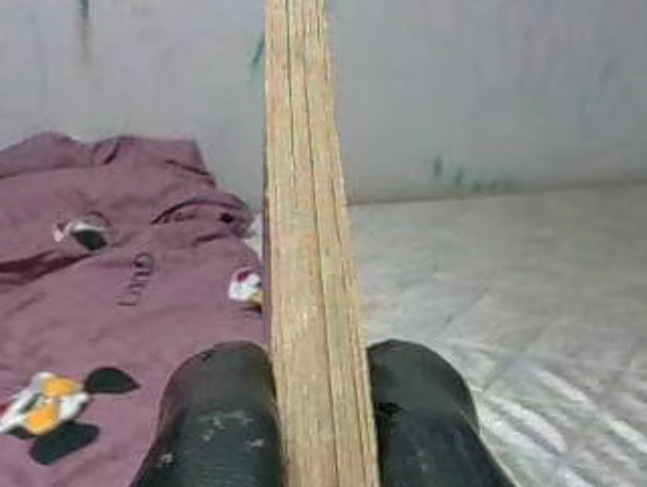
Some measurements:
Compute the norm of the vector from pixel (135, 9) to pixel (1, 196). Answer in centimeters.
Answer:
36.3 centimeters.
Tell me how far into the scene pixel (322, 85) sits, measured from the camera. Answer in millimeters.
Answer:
114 millimeters.
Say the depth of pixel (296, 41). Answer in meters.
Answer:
0.120 meters.
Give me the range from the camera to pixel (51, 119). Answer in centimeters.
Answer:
125.3 centimeters.
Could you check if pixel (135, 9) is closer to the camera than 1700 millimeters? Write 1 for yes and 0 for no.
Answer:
1
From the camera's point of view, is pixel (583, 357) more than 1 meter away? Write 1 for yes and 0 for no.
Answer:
0
